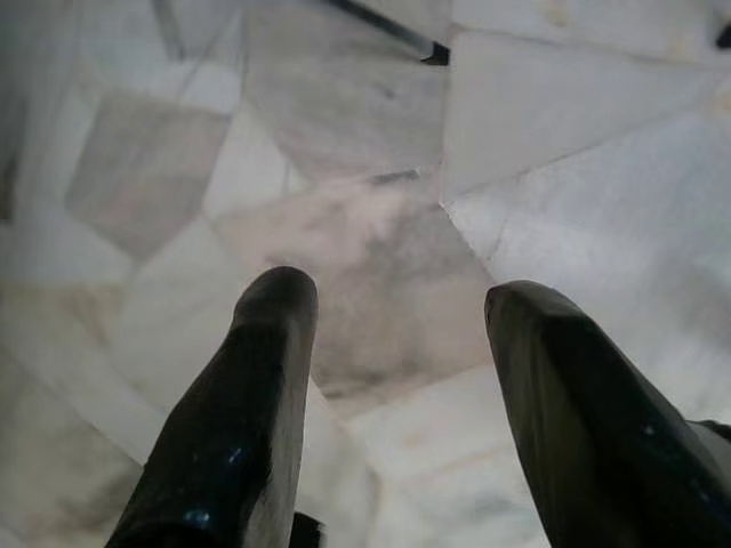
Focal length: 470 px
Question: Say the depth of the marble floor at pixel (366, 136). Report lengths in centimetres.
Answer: Approximately 66.8 centimeters

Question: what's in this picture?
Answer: it's a view past two dark gripper fingers down to a floor of irregular white, grey and pinkish stone pieces, with a thin dark rod-like thing near the top.

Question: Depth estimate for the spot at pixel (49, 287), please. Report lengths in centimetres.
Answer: Approximately 85.0 centimeters

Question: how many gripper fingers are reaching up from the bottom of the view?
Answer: there are two gripper fingers.

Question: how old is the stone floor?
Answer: i can't tell the floor's age from a photo.

